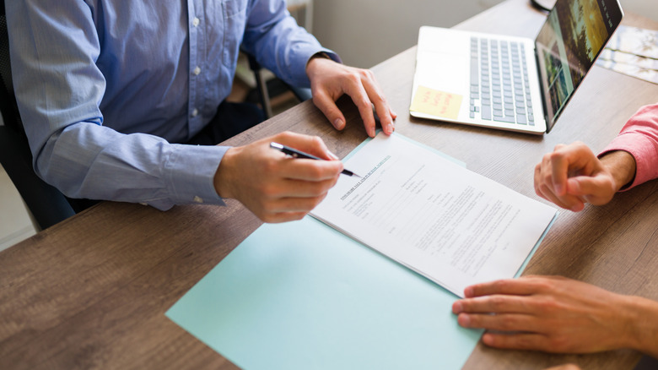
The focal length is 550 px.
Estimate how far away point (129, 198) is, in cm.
73.1
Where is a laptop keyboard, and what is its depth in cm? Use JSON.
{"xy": [500, 82], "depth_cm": 98.0}
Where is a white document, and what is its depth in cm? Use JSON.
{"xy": [434, 214], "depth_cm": 75.9}
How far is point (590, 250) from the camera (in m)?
0.737
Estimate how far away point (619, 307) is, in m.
0.650
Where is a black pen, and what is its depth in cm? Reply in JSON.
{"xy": [303, 155], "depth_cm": 67.5}
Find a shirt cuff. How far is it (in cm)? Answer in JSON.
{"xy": [194, 173], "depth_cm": 70.6}
